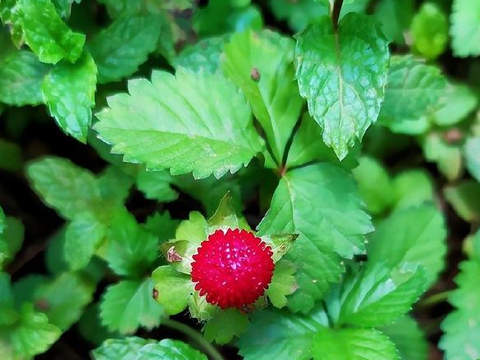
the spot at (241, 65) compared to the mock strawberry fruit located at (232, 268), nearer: the mock strawberry fruit located at (232, 268)
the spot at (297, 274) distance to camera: 6.2 inches
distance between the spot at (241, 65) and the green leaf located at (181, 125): 0.7 inches
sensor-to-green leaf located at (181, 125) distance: 6.1 inches
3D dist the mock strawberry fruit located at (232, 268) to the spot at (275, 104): 1.5 inches
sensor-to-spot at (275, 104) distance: 6.4 inches
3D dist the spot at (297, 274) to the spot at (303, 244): 0.2 inches
